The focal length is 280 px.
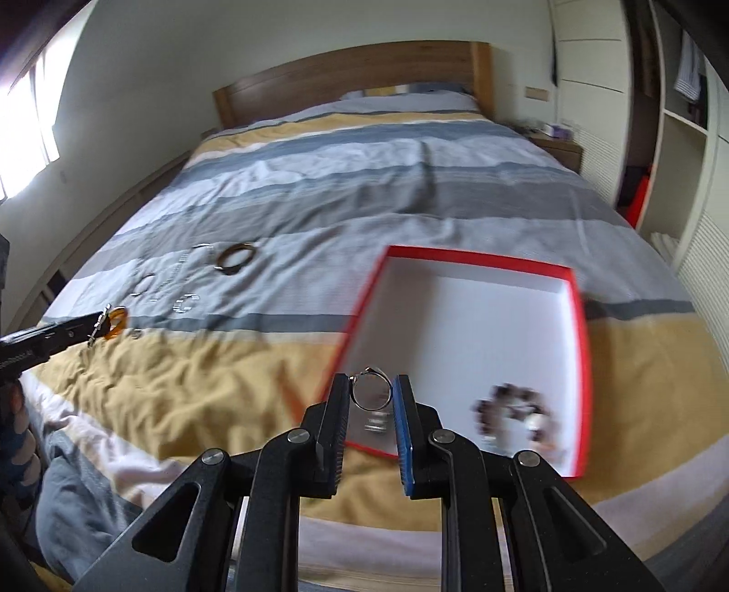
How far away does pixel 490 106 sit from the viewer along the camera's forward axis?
4.181 ft

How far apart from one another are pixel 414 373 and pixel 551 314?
0.157m

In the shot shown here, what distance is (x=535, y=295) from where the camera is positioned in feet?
0.876

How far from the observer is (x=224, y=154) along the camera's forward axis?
1.173m

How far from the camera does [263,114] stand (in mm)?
1480

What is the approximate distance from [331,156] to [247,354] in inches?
26.88

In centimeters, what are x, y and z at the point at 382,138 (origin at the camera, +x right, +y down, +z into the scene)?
(3.9, -59.6, 84.3)

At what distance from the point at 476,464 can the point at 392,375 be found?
180mm

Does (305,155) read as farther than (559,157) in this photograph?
No

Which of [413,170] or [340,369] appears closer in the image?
[340,369]

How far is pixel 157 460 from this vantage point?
192mm

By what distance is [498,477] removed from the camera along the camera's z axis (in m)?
0.063

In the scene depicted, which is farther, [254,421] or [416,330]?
[416,330]

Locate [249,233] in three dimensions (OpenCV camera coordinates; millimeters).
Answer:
(-223, -141, 470)

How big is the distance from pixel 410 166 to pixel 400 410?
59.4cm

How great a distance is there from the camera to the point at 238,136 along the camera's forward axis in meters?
1.253

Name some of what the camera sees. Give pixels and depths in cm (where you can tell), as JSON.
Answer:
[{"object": "beaded bracelet", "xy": [517, 415]}, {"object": "window", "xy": [31, 104]}, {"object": "red box", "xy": [474, 328], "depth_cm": 25.9}]

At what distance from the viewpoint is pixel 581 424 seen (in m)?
0.153
